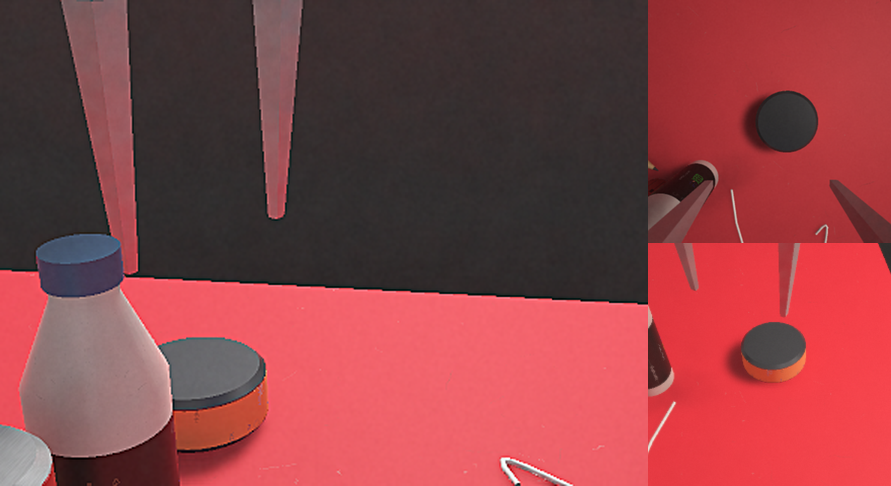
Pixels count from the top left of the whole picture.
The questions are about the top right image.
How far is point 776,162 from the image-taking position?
0.957ft

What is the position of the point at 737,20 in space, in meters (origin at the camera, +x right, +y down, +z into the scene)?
(-0.047, -0.145, 0.266)

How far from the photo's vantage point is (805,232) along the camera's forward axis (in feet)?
1.003

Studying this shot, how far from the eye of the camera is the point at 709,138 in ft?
0.952

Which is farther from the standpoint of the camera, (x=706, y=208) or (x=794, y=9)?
(x=706, y=208)

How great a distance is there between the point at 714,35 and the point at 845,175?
29.0 cm

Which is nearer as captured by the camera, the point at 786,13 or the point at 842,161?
the point at 786,13

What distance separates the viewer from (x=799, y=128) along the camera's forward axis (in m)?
0.248

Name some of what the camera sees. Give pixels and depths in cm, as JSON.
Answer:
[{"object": "can", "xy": [786, 121], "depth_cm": 24.7}, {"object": "bottle", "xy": [665, 200], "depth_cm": 18.3}]

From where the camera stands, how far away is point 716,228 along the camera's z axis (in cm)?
31.0

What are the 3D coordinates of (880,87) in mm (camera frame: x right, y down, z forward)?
(160, -49, 272)

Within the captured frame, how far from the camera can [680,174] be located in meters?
0.241

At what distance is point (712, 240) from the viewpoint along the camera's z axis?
31.3 centimetres

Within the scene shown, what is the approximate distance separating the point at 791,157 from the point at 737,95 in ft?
0.418

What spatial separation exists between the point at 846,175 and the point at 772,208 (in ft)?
0.423

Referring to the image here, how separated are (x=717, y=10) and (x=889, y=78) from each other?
0.266 meters

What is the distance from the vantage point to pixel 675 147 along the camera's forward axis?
294 millimetres
